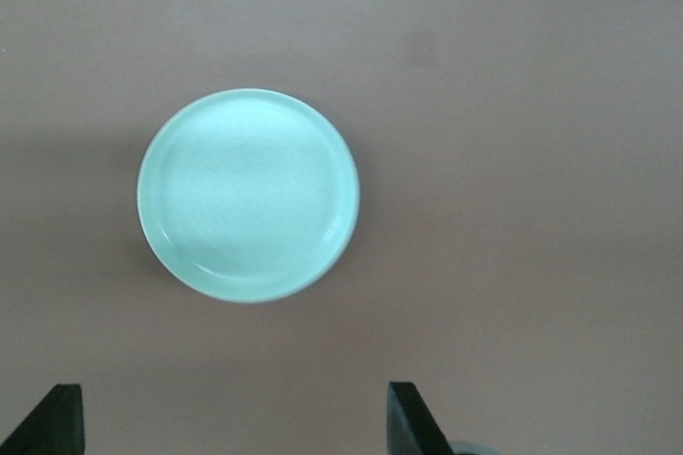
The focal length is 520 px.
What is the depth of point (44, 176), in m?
0.434
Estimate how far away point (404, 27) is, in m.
0.424
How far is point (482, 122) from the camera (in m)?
0.450
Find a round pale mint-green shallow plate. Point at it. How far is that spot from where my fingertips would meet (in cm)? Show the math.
Where the fingertips would meet: at (235, 394), depth ≈ 16.4 cm
Round pale mint-green shallow plate: at (247, 186), depth ≈ 44.9 cm
Forward = object depth − fingertip depth = 44.9 − 16.4 = 28.5 cm
Right of the fingertips ≈ -0.8 cm
Down from the fingertips ≈ -7.4 cm
Straight-line distance = √(forward² + right² + down²) = √(28.5² + (-0.8)² + (-7.4)²) = 29.5 cm
